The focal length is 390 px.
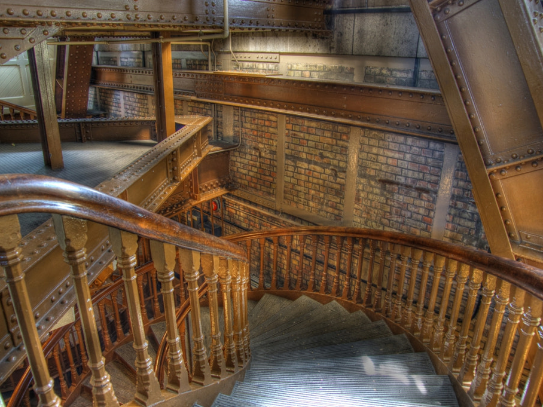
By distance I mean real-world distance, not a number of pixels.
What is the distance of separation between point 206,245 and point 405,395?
169 centimetres

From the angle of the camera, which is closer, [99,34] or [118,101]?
[99,34]

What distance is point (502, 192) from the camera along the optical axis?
10.1 feet

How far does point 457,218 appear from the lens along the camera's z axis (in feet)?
16.5

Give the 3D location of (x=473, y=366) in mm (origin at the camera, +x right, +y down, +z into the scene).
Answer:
(1247, 1009, 2463)

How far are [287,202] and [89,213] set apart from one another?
19.3ft

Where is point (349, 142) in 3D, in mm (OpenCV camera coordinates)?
(1162, -909, 5905)

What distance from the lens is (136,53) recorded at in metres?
9.43

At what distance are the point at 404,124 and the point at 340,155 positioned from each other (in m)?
1.24

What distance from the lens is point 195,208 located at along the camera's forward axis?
902 centimetres

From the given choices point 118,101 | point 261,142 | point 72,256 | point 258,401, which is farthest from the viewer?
point 118,101

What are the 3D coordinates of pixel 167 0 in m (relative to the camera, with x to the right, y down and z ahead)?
(-1.07, -2.09, 4.05)

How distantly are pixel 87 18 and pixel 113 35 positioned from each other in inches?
112

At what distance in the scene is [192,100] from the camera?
798 centimetres

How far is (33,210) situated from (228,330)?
1582 mm

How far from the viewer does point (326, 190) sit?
21.0 ft

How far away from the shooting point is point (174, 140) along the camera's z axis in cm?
476

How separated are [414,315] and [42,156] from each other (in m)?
4.92

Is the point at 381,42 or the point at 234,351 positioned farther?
the point at 381,42

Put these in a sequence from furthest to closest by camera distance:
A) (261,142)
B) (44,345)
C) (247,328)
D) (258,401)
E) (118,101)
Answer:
(118,101), (261,142), (44,345), (247,328), (258,401)

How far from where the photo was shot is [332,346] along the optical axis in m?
3.30

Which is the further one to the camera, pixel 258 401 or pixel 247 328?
pixel 247 328

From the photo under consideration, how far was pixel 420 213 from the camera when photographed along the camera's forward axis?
5.38 m
